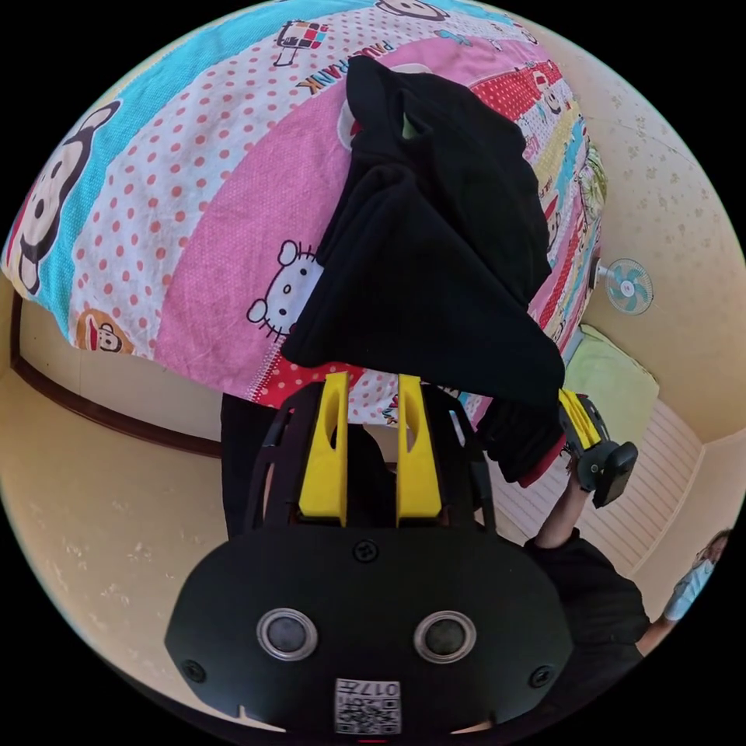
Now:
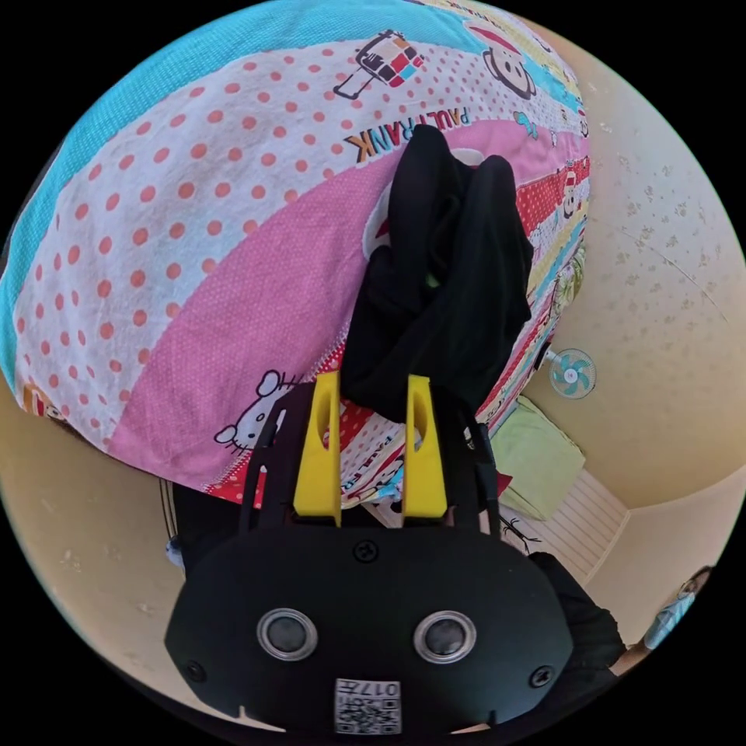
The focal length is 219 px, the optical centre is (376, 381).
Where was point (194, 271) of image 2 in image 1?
[215, 180]
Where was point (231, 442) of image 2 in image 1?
[264, 321]
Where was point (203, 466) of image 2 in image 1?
[243, 357]
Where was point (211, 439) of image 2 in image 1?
[244, 318]
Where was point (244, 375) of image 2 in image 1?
[264, 246]
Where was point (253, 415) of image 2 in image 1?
[280, 286]
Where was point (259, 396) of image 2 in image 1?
[281, 266]
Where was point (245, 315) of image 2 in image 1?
[258, 200]
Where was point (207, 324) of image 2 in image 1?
[230, 211]
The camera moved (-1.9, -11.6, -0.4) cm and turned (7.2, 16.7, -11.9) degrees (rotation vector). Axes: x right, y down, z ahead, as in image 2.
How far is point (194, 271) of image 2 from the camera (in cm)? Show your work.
In image 1: (215, 180)
Lens distortion: too large to triangulate
Depth ≈ 9.0 cm
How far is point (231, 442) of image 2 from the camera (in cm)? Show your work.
In image 1: (264, 321)
Lens distortion: too large to triangulate
Depth ≈ 16.4 cm
